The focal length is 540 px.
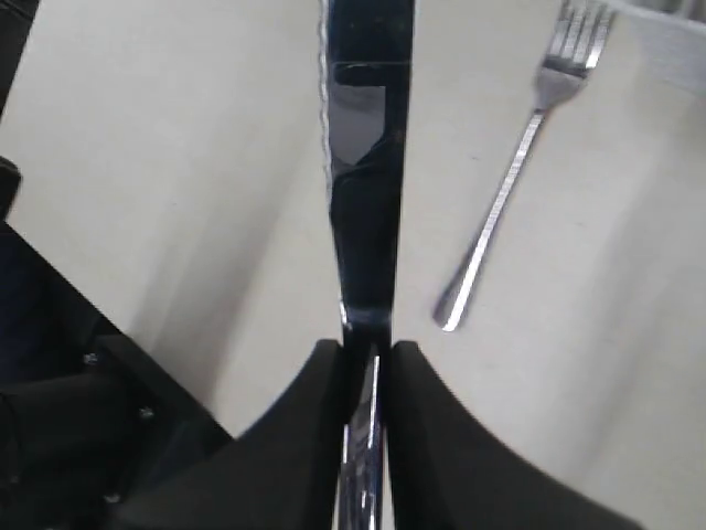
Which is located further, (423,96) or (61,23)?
(61,23)

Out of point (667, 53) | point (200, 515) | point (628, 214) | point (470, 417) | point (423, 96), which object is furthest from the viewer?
point (423, 96)

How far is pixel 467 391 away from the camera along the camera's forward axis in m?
0.300

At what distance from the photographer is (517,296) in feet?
0.953

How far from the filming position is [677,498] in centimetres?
24.7

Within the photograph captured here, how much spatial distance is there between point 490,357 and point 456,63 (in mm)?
170

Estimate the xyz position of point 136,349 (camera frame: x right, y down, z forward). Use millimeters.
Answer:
(-171, 84, 433)

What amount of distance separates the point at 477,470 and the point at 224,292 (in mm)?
346

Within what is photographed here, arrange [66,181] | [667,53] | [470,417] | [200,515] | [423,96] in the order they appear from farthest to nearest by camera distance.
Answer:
[66,181]
[423,96]
[667,53]
[470,417]
[200,515]

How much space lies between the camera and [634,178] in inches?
10.53

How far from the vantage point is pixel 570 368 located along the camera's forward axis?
275 mm

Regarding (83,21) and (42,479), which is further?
(83,21)

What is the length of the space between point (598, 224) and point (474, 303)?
0.075 meters

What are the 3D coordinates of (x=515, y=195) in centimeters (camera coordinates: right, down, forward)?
(8.9, -2.6, 29.6)

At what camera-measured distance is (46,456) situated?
1.115 ft

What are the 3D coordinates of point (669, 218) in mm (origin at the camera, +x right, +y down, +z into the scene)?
(149, -12, 259)

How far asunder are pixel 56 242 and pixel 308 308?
0.955ft

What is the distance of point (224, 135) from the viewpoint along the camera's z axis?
0.410 metres

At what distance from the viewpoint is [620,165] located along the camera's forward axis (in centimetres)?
27.1

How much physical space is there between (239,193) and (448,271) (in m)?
0.170

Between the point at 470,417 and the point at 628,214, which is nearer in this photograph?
the point at 470,417

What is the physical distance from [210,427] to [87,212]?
0.233 metres

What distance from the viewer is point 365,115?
8.8 centimetres
